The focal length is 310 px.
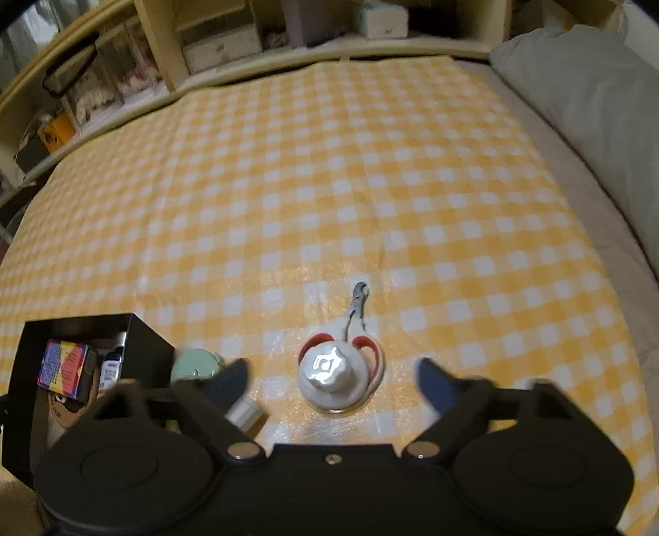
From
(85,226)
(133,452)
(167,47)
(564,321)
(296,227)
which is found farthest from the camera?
(167,47)

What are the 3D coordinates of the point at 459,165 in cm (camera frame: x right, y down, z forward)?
(14.4, -13.9, 31.6)

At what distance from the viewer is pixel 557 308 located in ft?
0.738

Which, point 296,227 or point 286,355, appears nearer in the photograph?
point 286,355

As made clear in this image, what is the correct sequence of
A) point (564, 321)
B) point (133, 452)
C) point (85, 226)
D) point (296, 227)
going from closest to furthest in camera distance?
point (133, 452)
point (564, 321)
point (296, 227)
point (85, 226)

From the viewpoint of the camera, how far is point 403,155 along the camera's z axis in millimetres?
331

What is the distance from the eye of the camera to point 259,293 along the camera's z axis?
273 millimetres

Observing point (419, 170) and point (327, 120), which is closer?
point (419, 170)

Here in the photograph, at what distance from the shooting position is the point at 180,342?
0.259 meters

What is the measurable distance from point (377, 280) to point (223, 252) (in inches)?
6.31

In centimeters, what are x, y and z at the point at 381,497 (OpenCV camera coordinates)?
(0.8, 3.7, 4.4)

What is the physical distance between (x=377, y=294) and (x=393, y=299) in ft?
0.046

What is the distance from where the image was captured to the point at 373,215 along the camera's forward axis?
29.6cm

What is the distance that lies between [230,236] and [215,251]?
0.073ft

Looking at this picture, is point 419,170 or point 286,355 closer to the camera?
point 286,355

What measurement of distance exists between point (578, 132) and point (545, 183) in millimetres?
126

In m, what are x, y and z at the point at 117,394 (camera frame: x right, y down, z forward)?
(-0.065, 0.032, 0.070)

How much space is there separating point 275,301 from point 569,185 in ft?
1.255

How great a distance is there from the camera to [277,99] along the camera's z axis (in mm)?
423

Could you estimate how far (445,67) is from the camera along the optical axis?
1.396 ft

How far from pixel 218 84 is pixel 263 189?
14.27 inches

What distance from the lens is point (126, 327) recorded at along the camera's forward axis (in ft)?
0.728

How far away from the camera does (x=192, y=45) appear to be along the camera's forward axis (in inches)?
18.25
